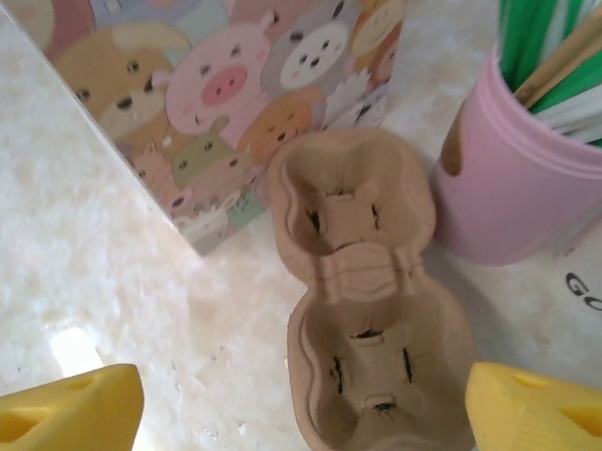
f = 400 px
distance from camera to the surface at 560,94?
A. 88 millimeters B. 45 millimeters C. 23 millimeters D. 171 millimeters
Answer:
D
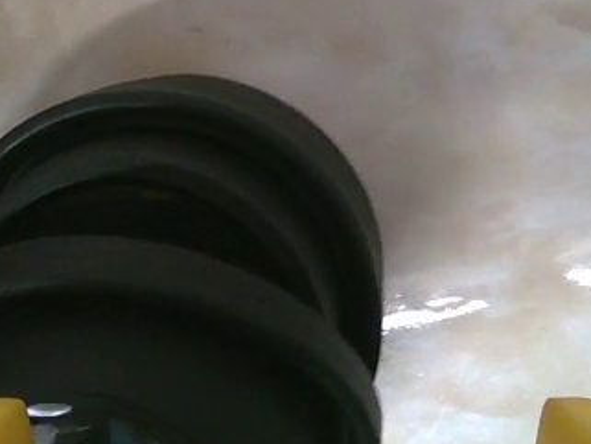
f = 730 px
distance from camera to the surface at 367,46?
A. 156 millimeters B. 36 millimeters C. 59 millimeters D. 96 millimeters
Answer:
A
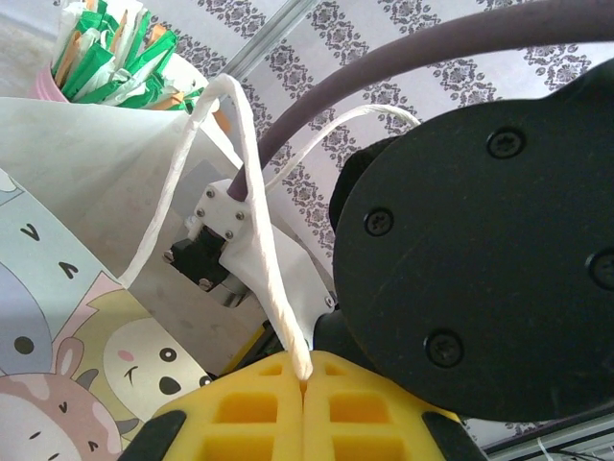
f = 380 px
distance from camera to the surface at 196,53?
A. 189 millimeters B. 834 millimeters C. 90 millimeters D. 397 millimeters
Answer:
B
